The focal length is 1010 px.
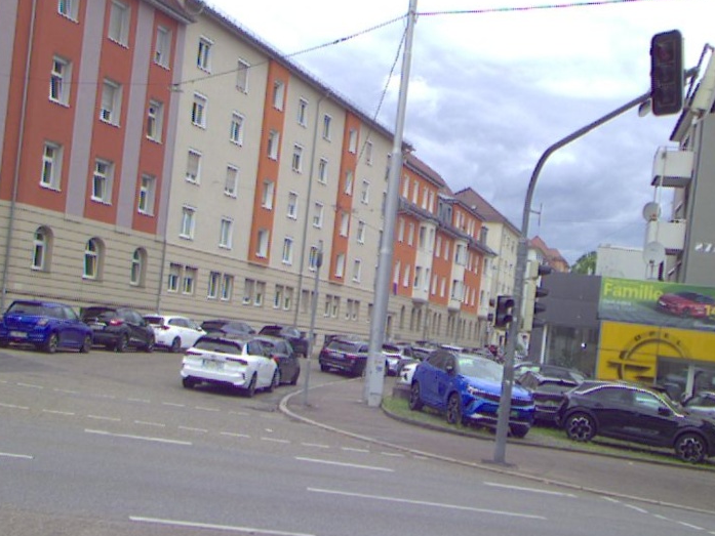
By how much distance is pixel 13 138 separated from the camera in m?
39.2

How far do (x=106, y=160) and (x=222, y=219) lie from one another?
34.0 feet

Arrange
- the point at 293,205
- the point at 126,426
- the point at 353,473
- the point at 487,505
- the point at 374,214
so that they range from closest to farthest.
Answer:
1. the point at 487,505
2. the point at 353,473
3. the point at 126,426
4. the point at 293,205
5. the point at 374,214

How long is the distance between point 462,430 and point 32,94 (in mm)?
25100

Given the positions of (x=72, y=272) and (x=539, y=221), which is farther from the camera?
(x=72, y=272)

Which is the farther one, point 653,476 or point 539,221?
point 653,476

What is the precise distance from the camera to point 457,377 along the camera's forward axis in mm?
22926

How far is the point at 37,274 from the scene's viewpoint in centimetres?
4041

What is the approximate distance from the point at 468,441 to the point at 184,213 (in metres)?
31.9

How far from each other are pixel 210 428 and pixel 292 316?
45.2 m

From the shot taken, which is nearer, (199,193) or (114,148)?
(114,148)

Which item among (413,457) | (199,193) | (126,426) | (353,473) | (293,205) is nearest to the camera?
(353,473)

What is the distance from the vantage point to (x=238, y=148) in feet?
179

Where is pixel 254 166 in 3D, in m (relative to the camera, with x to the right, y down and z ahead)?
(-5.69, -5.33, 56.50)

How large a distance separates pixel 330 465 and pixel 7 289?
27.9 metres

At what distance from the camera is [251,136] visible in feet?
184

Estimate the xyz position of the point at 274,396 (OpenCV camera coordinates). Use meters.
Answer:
(-2.29, 3.37, 27.36)

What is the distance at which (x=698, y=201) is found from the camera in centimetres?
3919

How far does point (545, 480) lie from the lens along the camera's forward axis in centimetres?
1714

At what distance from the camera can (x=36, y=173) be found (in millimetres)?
39992

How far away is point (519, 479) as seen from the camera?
16983 mm

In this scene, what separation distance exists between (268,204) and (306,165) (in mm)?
5263

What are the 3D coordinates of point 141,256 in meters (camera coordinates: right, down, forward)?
(-10.18, -0.48, 47.48)
